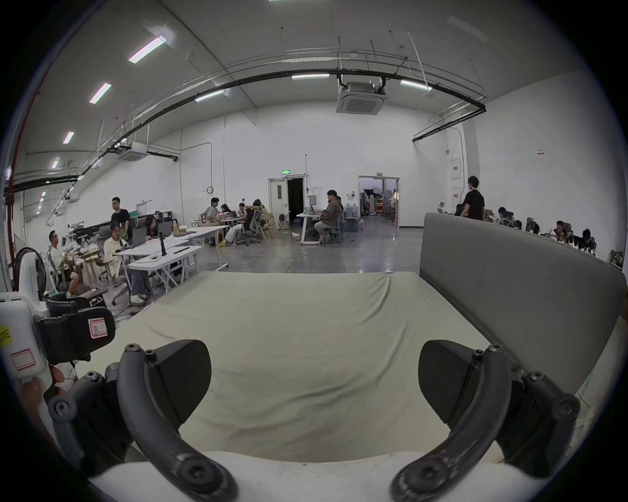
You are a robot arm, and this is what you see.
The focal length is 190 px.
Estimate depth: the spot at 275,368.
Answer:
595 millimeters
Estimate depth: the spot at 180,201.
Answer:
7148 millimeters
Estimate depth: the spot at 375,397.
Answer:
451 millimeters
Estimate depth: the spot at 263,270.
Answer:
3073 millimeters
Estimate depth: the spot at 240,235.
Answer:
5032 millimeters
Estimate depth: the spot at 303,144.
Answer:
6401 millimeters
